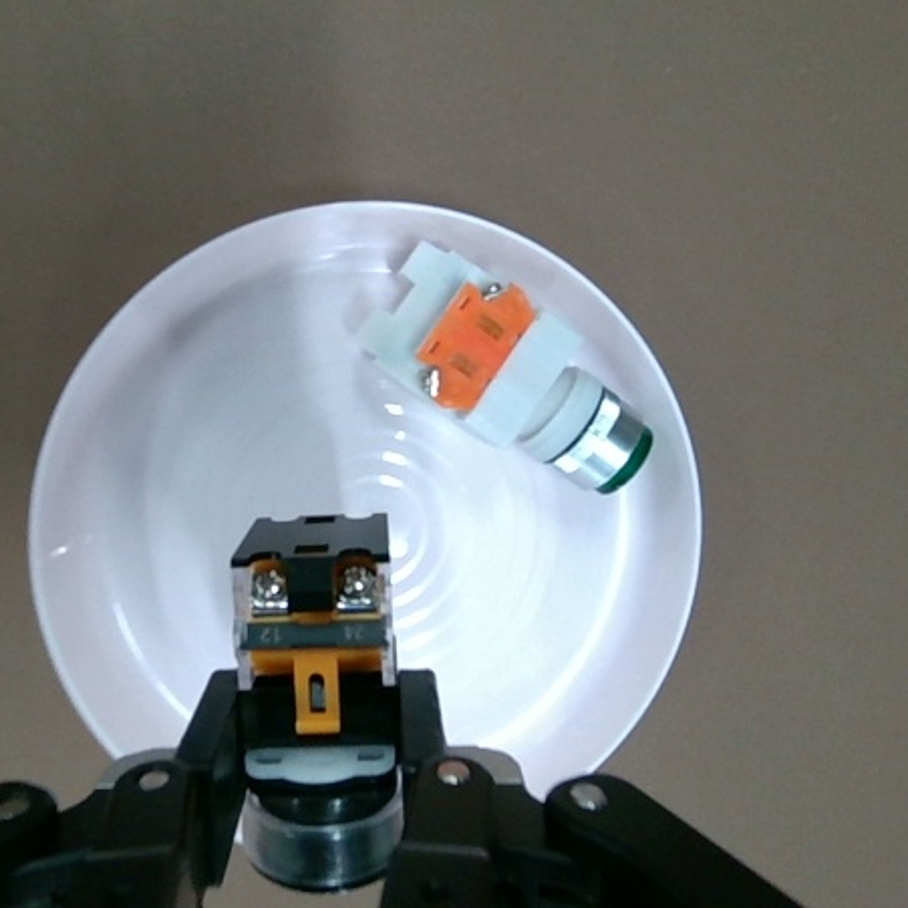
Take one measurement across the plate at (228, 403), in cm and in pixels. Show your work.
Actual size ≈ 18.1 cm
Edge pixels: (39, 459), (698, 519)
Apparent size = sqrt((698 - 39)^2 + (519 - 459)^2) = 662 px
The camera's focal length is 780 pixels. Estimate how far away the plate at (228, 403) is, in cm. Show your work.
Depth = focal length * actual size / apparent size = 780 * 18.1 / 662 = 21.3 cm
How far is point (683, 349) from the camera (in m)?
0.233
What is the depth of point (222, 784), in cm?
13.1
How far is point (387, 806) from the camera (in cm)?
13.7
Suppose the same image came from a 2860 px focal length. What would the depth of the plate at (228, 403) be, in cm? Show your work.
Depth = focal length * actual size / apparent size = 2860 * 18.1 / 662 = 78.2 cm
